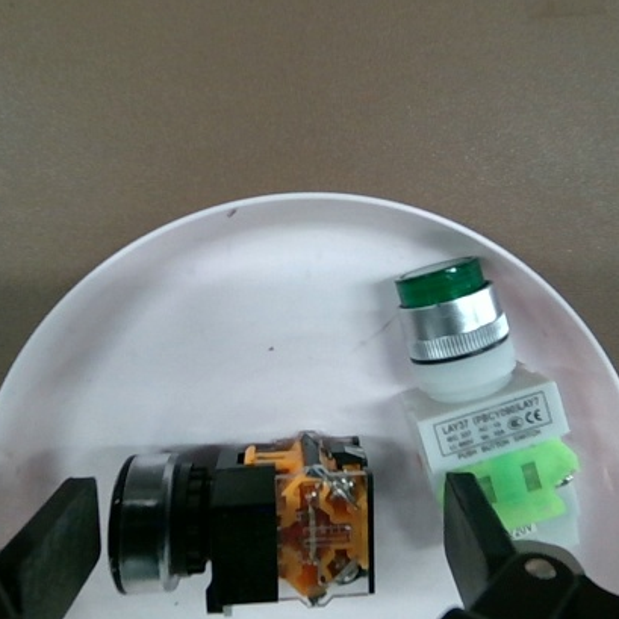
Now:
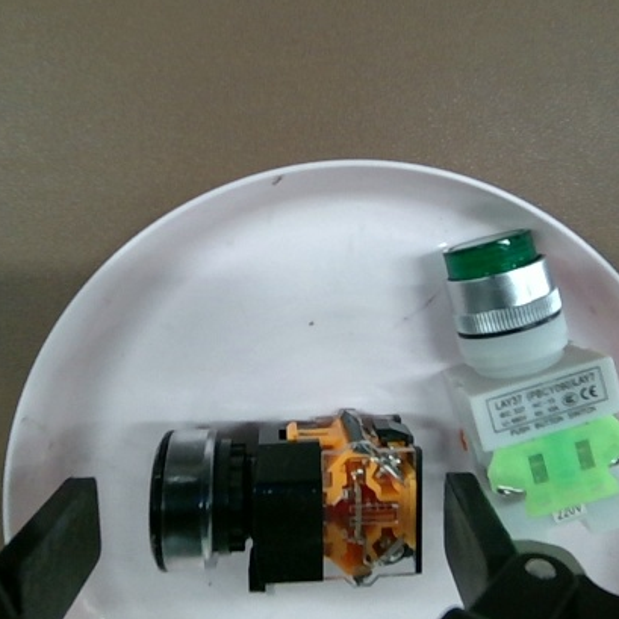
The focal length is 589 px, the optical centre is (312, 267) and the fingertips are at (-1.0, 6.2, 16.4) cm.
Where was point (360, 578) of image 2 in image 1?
[315, 599]
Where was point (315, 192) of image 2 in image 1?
[273, 223]
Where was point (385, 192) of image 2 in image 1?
[340, 222]
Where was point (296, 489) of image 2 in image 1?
[252, 512]
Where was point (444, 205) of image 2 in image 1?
[397, 233]
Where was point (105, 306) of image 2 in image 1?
[69, 335]
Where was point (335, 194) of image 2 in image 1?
[291, 224]
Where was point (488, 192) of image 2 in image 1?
[438, 223]
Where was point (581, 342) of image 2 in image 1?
[530, 365]
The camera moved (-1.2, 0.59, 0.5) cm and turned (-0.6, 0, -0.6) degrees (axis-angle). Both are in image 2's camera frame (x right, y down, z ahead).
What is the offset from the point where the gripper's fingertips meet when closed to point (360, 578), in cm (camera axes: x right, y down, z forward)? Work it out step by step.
Same point in image 1: (315, 599)
Lens distortion: small
With the camera's turn undone = (315, 599) rotated by (0.6, 0, 0.6) degrees = (312, 591)
Disparity in x = 312 - 360 = -48 px
Pixels from centre = 312 - 312 = 0 px
Depth = (focal length · move right - pixels from centre · move ahead) / disparity = (589 · (-1.2) - 0 · 0.5) / (-48) = (-706.8 - 0) / (-48) = -706.8 / (-48) = 14.7 cm
Right of the camera = (x - centre x) · depth / focal length = (360 - 312) · 14.7 / 589 = 1.2 cm
Down from the camera = (y - centre y) · depth / focal length = (578 - 267) · 14.7 / 589 = 7.8 cm
From the fingertips = (right, down, depth) - fingertips = (1.2, 7.8, 14.7) - (-1.0, 6.2, 16.4) = (2.2, 1.6, -1.7) cm
Between the fingers? maybe
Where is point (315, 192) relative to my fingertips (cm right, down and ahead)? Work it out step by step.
Same point in image 1: (273, 223)
Lens distortion: small
With the camera's turn undone = (273, 223) rotated by (0.6, 0, 0.6) degrees = (273, 216)
Disparity in x = 273 - 315 = -42 px
Pixels from centre = 273 - 312 = -39 px
Depth = (focal length · move right - pixels from centre · move ahead) / disparity = (589 · (-1.2) - (-39) · 0.5) / (-42) = (-706.8 - (-19.5)) / (-42) = -687.3 / (-42) = 16.4 cm
Right of the camera = (x - centre x) · depth / focal length = (315 - 312) · 16.4 / 589 = 0.1 cm
Down from the camera = (y - centre y) · depth / focal length = (192 - 267) · 16.4 / 589 = -2.1 cm
From the fingertips = (right, down, depth) - fingertips = (0.1, -2.1, 16.4) - (-1.0, 6.2, 16.4) = (1.1, -8.3, 0.0) cm
Between the fingers? no
